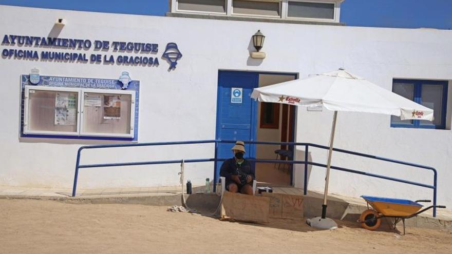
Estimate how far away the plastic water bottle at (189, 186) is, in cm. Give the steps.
Endpoints: (188, 180), (189, 194)
Real size ~ 25.8 cm
Size in the image = sqrt((189 - 188)**2 + (194 - 180)**2) = 14 px
Focal length ~ 470 px
Distance from the camera = focal length * real size / size in the image = 470 * 25.8 / 14 = 866.1 cm
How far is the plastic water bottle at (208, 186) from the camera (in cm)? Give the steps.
Endpoints: (207, 177), (207, 192)
Real size ~ 27.7 cm
Size in the image = 192 - 177 = 15 px
Distance from the camera = focal length * real size / size in the image = 470 * 27.7 / 15 = 867.9 cm
